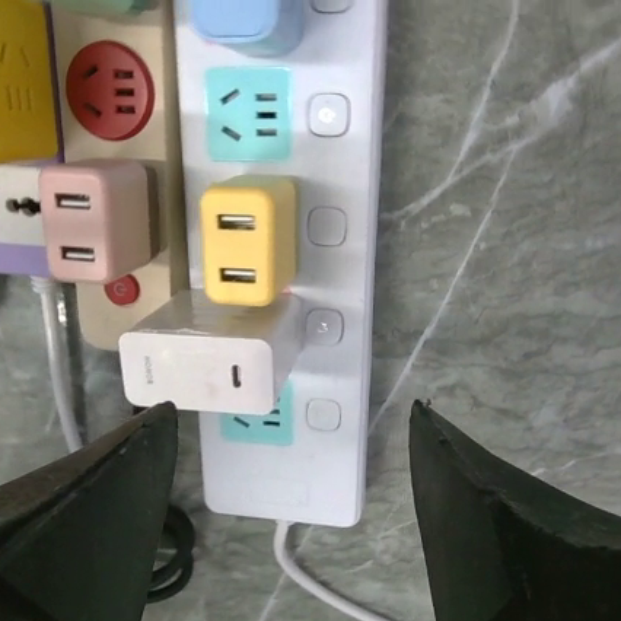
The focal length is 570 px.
Increasing the gripper's distance from the white charger requires a lateral move to the right.
For the yellow plug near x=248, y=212 versus the white power strip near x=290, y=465 in the camera frame, the vertical direction is up.
Shifting the white power strip near x=290, y=465 onto where the white charger near x=203, y=356 is means going, along the camera's axes, 2.7 centimeters left, 5.2 centimeters up and 7.4 centimeters back.
